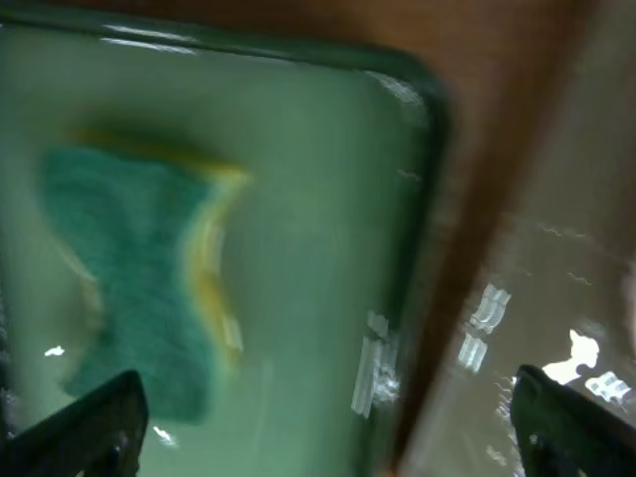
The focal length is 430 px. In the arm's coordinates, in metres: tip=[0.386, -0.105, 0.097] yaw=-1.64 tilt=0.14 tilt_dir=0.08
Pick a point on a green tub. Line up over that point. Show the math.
Green tub: pixel (331, 159)
Spot straight below the gripper: (335, 245)
Offset right in the picture ≈ -0.003 m
Offset up in the picture ≈ 0.038 m
Picture right, in the arm's axes = (cos(yaw), sin(yaw)) = (cos(-1.64), sin(-1.64)) = (-0.069, -0.998)
Picture up, in the arm's axes = (-sin(yaw), cos(yaw)) = (0.998, -0.069)
Move = offset right × picture right + offset up × picture up = -0.003 × (-0.069, -0.998) + 0.038 × (0.998, -0.069) = (0.038, 0.000) m
Goal = tip + move = (0.386, -0.105) + (0.038, 0.000) = (0.424, -0.105) m
Distance to move = √(0.038² + 0.000²) = 0.038 m
Lined up already (within 0.02 m)? 0.038 ≥ 0.02, so no
